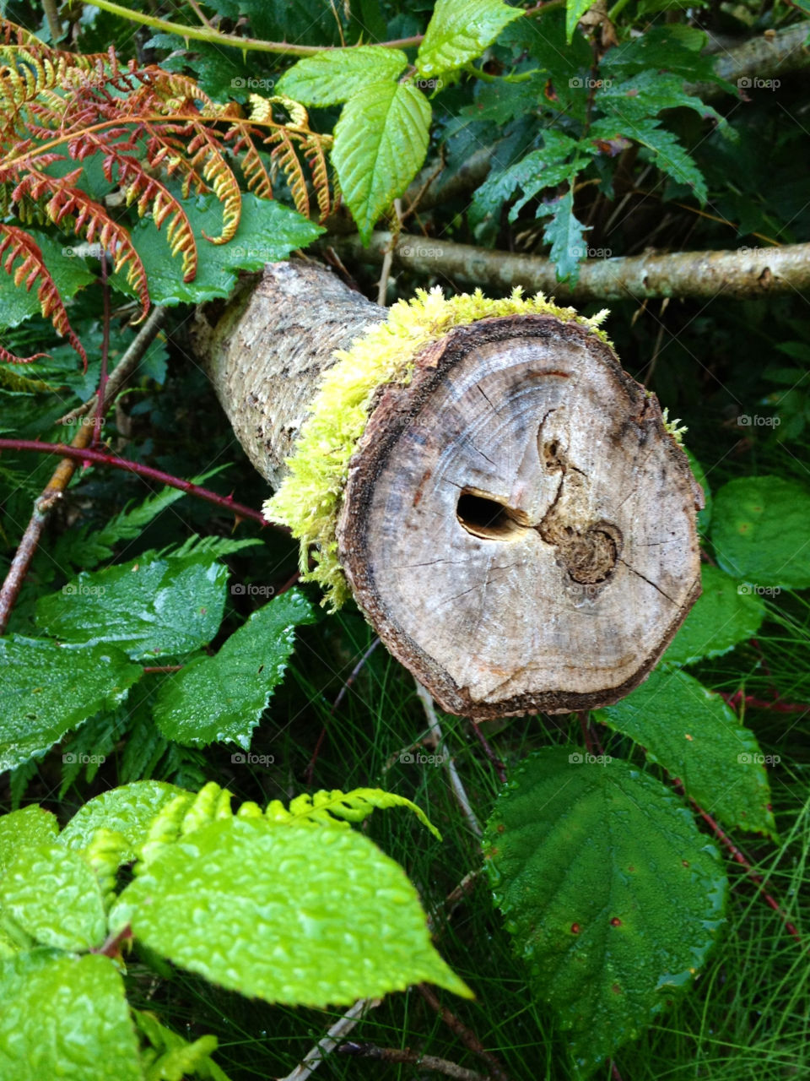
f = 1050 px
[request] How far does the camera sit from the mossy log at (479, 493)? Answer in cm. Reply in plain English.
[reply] Maybe 27.5 centimetres.
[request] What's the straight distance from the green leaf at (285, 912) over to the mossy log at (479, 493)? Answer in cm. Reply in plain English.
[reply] About 12.3 centimetres, straight-line.
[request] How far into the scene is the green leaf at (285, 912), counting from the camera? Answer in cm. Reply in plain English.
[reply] About 19.2 centimetres.
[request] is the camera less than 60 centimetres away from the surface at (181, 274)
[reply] Yes
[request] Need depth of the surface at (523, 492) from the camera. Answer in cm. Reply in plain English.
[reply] About 27.7 centimetres from the camera.
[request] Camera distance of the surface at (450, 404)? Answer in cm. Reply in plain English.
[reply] Approximately 26.9 centimetres.
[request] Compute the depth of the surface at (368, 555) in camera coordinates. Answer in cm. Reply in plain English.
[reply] Estimated at 26.8 centimetres.
